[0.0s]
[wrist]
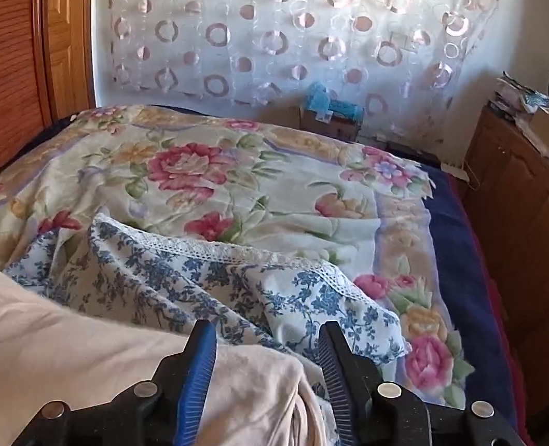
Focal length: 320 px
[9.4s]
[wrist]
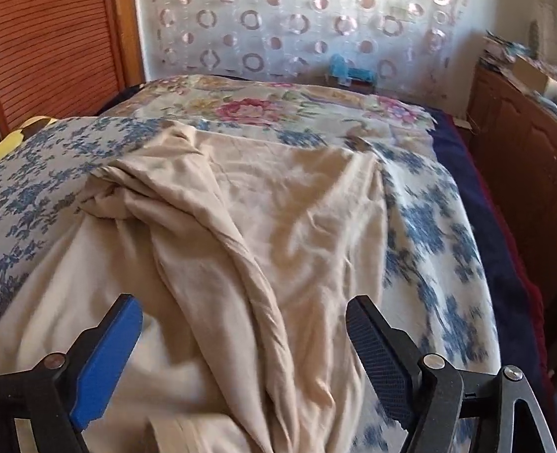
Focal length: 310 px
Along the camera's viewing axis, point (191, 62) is 196.8 centimeters out.
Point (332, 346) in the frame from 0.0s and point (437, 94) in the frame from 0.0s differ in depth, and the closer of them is point (332, 346) in the frame from 0.0s.
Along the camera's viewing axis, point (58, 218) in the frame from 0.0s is 63.5 centimeters out.
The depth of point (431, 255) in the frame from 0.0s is 74.0 centimeters.
